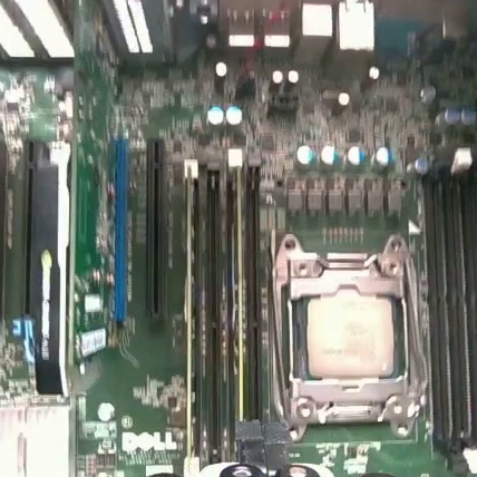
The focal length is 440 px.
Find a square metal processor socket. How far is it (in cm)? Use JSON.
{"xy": [350, 323], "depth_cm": 22.0}
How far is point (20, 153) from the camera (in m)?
0.224
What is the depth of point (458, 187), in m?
0.233
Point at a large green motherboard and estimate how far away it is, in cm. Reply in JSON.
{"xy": [188, 195], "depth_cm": 20.3}
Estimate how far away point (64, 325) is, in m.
0.152
